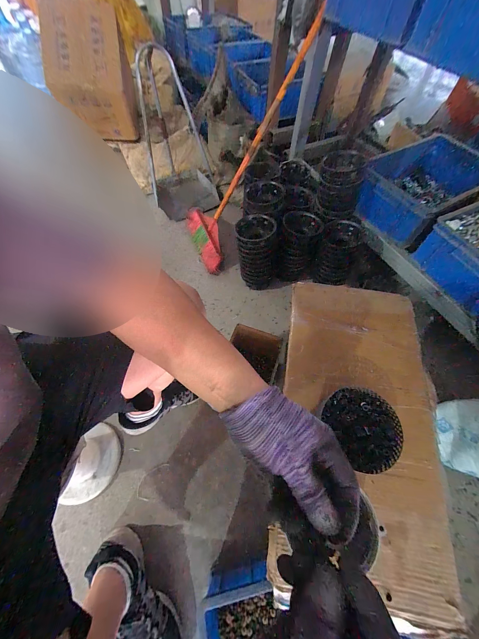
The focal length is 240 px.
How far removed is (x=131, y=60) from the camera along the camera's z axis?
4.611 feet

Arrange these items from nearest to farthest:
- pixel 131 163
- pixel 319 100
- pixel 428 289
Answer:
pixel 428 289, pixel 319 100, pixel 131 163

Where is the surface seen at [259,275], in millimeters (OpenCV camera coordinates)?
(78, -165, 898)

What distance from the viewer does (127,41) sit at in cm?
146.0

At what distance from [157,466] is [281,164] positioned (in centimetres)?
121.4

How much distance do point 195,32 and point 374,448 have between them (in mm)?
2615

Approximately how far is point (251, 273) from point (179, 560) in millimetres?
858

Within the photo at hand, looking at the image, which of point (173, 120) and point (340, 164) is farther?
point (173, 120)

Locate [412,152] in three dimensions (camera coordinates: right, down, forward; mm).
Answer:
(645, -622, 885)

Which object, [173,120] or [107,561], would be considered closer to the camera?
[107,561]

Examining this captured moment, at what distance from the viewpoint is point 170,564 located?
22.41 inches

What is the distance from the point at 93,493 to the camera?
0.629m

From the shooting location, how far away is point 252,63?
52.01 inches

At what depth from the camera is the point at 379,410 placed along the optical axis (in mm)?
420

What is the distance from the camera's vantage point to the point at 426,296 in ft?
2.455

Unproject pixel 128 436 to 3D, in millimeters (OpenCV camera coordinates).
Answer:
(-333, 352, 700)

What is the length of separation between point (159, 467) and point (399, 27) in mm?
1551

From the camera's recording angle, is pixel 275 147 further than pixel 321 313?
Yes

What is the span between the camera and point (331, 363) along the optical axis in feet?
1.616

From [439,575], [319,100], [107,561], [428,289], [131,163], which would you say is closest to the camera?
[439,575]

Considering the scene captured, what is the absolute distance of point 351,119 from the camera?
1181mm

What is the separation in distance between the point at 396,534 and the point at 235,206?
133.0 centimetres

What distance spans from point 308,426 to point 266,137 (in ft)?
4.742
